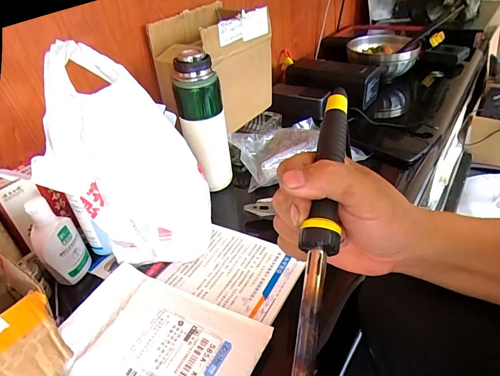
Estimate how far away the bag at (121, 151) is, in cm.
40.7
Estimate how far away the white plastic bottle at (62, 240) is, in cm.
42.2
